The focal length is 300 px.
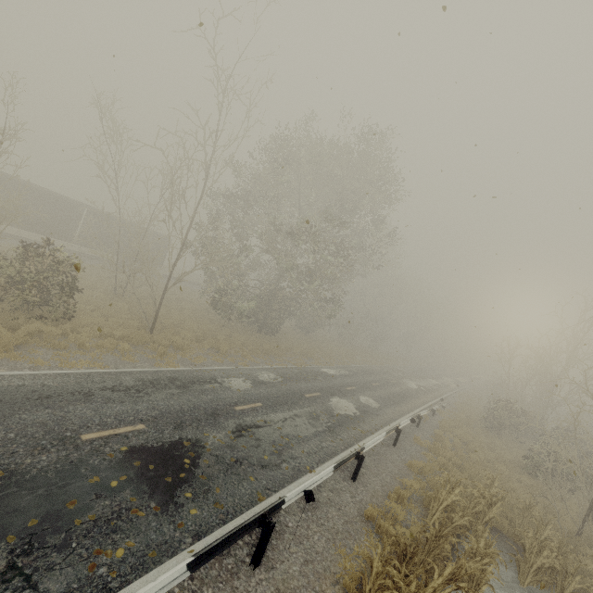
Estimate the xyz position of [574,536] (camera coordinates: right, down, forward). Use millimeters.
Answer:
(10234, 8838, 10898)

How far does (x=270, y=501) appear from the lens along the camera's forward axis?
7383 millimetres

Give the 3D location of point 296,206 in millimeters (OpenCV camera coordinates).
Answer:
(-36, -7055, 23156)

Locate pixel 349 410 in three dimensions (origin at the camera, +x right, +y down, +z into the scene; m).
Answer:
(2.85, 6.07, 15.84)

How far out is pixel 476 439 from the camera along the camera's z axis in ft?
60.7

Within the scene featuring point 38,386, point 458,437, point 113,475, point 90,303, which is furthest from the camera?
point 458,437

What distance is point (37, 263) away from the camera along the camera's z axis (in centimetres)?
1262

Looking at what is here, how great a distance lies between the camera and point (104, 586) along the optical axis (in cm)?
444

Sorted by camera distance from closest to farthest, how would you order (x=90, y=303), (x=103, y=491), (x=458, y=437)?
(x=103, y=491) → (x=90, y=303) → (x=458, y=437)

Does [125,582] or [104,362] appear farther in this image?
[104,362]

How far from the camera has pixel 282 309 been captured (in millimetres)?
28484

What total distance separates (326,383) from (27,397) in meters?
14.8

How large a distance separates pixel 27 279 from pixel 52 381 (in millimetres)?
6431

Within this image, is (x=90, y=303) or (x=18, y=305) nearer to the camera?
(x=18, y=305)

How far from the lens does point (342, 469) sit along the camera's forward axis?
1029 centimetres

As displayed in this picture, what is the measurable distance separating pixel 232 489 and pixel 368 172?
21059 mm

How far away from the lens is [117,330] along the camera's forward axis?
14898mm

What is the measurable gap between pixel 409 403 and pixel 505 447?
678 centimetres

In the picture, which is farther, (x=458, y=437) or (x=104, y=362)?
(x=458, y=437)

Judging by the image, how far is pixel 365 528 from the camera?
796cm

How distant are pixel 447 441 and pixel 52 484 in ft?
56.7

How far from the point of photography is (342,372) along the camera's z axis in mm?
24156
